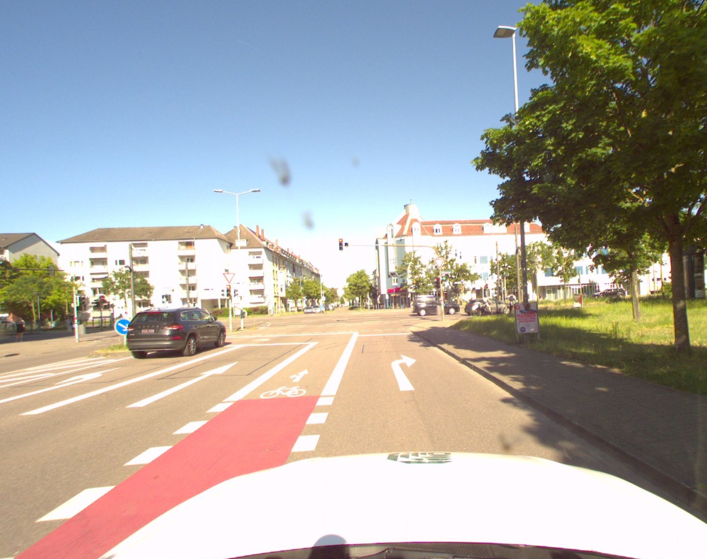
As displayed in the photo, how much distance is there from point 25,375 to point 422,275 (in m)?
67.8

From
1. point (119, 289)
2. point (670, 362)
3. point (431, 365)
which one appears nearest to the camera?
point (670, 362)

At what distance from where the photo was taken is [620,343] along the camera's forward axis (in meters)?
8.89

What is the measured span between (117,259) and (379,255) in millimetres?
47815

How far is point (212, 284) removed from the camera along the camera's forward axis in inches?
3094

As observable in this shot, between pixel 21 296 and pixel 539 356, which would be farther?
pixel 21 296

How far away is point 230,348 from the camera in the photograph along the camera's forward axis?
15837mm

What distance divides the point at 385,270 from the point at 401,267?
11377mm

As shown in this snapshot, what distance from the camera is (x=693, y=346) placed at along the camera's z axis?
7751 mm

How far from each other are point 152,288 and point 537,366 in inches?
2760

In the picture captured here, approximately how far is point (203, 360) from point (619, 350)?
37.8 ft

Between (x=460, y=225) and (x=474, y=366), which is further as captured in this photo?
(x=460, y=225)

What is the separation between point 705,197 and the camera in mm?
6679

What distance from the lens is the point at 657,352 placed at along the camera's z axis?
22.7ft

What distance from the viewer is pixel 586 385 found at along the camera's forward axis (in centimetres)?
545

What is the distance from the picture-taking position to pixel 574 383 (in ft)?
18.5

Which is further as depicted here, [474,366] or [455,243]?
[455,243]

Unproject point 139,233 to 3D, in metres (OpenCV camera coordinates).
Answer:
(-39.48, -8.27, 82.33)

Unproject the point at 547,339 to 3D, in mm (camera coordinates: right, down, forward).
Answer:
(5814, 1749, 10781)

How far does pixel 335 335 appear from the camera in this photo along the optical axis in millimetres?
20195

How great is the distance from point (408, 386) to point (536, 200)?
178 inches

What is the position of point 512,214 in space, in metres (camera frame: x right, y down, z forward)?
(3.51, -1.41, 8.17)

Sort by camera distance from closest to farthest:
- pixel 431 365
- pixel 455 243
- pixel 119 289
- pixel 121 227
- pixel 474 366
pixel 474 366 → pixel 431 365 → pixel 119 289 → pixel 455 243 → pixel 121 227
